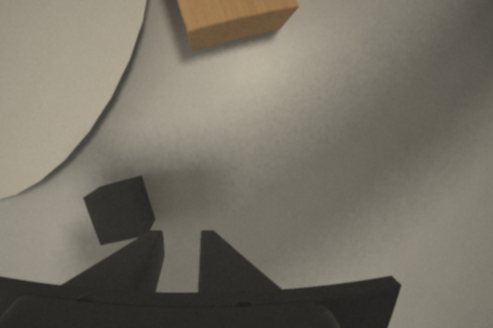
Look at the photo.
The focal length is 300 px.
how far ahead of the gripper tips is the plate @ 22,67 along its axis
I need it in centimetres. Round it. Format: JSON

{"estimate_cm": 6}

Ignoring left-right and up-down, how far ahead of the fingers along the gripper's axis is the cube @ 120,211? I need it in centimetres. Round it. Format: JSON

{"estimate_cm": 3}

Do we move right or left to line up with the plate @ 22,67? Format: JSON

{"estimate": "left"}

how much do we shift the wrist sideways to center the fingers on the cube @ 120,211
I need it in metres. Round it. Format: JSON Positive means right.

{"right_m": -0.03}

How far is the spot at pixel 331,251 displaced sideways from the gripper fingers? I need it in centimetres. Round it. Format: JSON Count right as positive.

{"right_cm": 9}

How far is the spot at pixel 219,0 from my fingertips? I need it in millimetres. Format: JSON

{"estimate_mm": 104}

